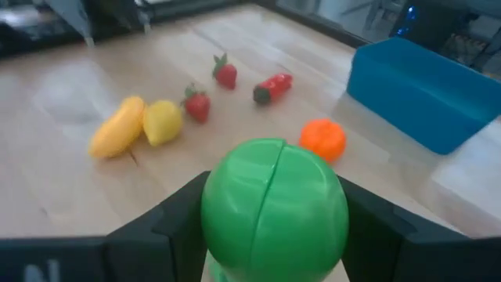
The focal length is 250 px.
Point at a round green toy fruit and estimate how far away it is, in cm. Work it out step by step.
Pixel: (275, 207)
Opposite edges: (202, 210), (347, 210)
Size in the image = 347 - 202 = 145 px
Actual size ≈ 4.4 cm
Depth = focal length · actual size / size in the image = 250 · 4.4 / 145 = 7.6 cm
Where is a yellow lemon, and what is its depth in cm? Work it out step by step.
Pixel: (162, 120)
Opposite edges: (154, 102), (170, 140)
Size in the image = √((170 - 154)² + (140 - 102)²) = 41 px
Actual size ≈ 4.7 cm
Depth = focal length · actual size / size in the image = 250 · 4.7 / 41 = 28.7 cm
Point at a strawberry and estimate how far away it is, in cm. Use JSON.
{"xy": [225, 70], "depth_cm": 38.6}
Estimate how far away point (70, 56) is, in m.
0.428
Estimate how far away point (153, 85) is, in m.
0.385
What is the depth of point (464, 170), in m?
0.313
